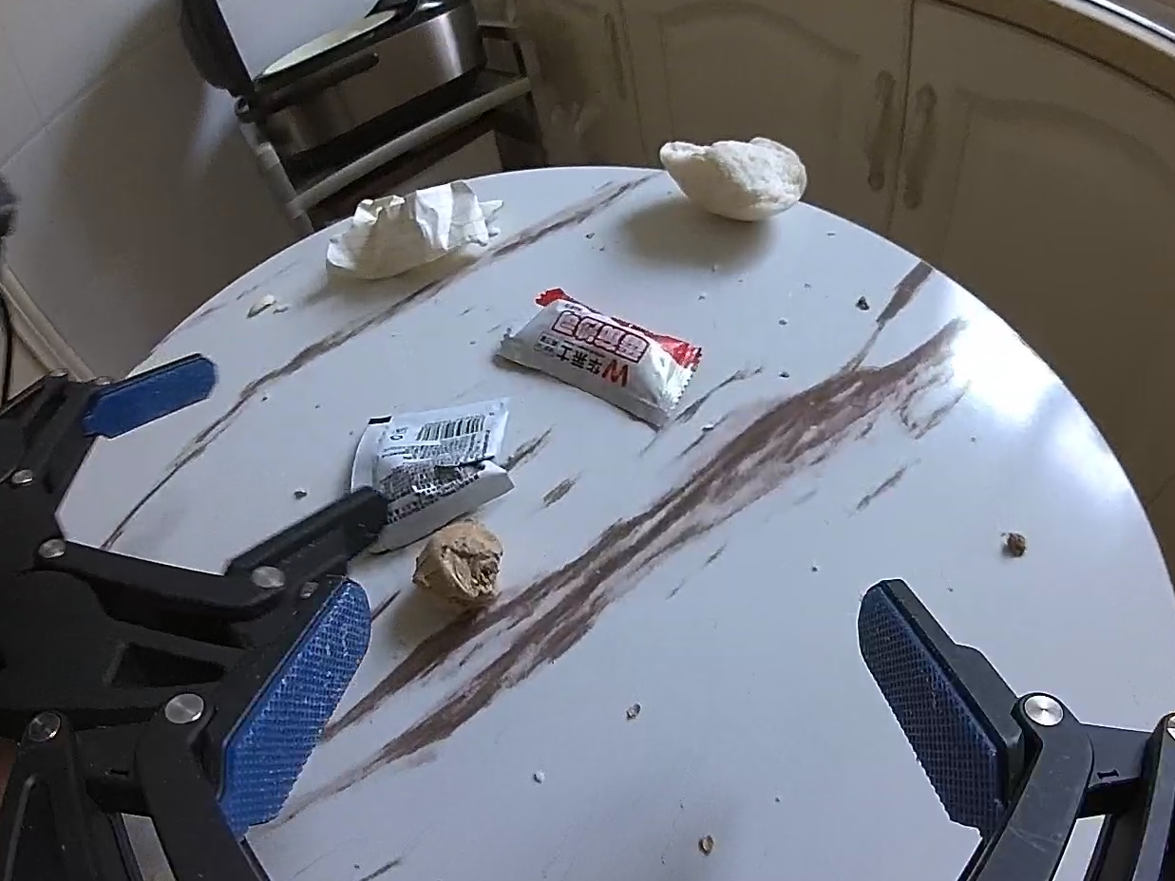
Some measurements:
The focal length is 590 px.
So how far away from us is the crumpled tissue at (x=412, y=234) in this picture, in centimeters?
26.3
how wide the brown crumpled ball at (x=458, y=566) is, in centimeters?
2.4
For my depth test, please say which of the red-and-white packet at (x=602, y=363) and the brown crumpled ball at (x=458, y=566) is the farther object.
red-and-white packet
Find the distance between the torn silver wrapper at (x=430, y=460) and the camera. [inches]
7.5
